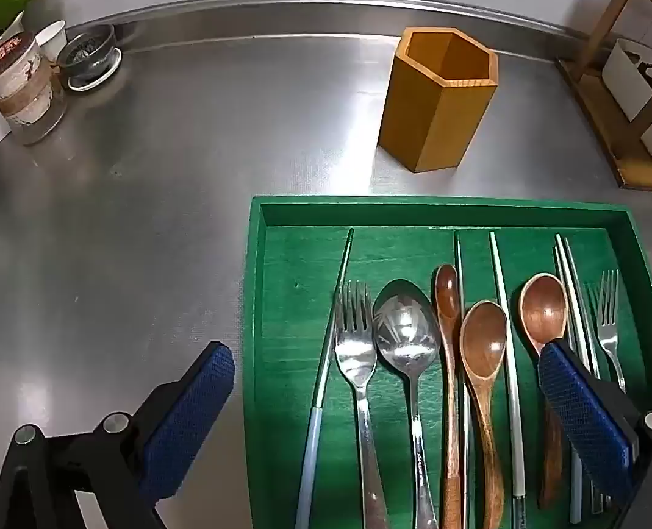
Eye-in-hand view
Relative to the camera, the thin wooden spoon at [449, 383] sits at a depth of 8.8in.
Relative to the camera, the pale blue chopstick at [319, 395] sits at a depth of 8.9in.
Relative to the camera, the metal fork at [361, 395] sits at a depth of 8.8in.
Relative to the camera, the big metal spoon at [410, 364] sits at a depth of 9.0in.
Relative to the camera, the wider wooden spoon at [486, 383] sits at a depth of 8.6in.
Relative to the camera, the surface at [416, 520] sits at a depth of 7.5in.
